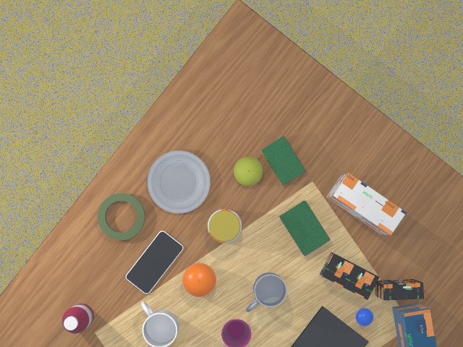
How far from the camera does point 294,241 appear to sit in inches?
127.11

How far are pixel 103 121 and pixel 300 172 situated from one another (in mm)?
882

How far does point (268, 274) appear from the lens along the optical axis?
10.341 ft

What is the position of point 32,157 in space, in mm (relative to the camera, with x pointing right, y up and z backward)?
(-574, 47, -3900)

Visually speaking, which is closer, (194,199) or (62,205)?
(194,199)

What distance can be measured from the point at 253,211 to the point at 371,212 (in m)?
0.334

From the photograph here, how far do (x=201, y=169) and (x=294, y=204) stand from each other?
240 mm

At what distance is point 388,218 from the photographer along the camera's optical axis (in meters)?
3.044

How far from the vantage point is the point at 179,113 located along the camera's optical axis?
3.258m

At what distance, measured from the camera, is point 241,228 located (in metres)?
3.165

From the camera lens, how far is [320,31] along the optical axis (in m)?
3.916

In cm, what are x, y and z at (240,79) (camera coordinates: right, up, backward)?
(2.2, 22.7, -326.1)

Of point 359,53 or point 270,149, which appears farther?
point 359,53

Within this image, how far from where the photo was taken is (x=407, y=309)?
310.6cm

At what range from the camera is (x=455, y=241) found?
325.1 cm

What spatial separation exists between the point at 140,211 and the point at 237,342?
386mm
